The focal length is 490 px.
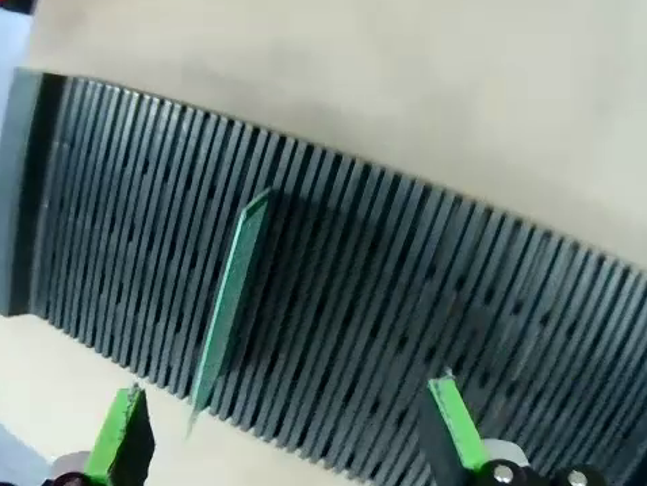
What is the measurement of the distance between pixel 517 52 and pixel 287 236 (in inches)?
6.40

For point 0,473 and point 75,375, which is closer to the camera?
point 75,375

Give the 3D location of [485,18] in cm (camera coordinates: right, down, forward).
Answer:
(9.0, -12.3, 24.1)

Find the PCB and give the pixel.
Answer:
(229,310)

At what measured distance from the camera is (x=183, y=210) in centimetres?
28.1

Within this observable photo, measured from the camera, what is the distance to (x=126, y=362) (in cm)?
31.0

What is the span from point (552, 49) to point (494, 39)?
3.3cm

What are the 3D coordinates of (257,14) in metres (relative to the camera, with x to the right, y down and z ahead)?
(-0.038, -0.139, 0.274)

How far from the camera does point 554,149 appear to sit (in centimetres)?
24.1

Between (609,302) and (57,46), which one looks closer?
(609,302)

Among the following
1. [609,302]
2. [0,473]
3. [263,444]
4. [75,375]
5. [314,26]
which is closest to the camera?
[609,302]

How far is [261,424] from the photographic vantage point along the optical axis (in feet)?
0.93

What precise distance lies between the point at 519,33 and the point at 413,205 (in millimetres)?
114

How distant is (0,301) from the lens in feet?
1.00

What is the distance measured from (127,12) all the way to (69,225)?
15.3 cm

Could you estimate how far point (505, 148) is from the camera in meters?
0.25

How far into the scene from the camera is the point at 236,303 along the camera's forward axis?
0.27 metres

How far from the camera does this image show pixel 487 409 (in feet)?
0.81
